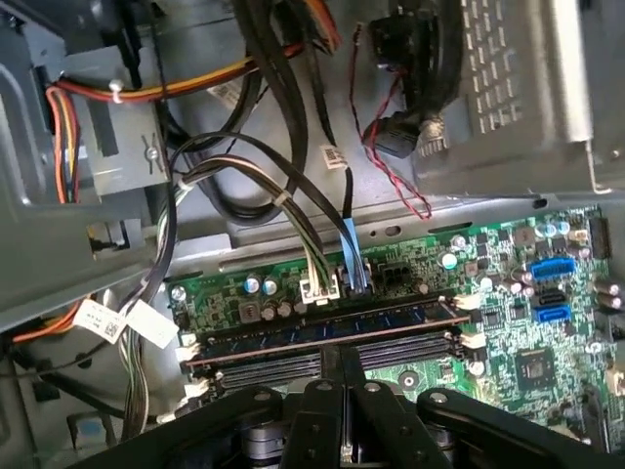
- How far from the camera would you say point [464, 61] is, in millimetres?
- About 124 millimetres
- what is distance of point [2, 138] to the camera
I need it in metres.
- About 0.123 metres
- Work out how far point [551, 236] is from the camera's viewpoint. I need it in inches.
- About 8.2 inches
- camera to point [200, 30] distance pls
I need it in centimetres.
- About 21.2 centimetres
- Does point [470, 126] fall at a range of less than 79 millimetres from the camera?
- Nope
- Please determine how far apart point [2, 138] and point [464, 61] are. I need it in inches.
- About 5.9 inches
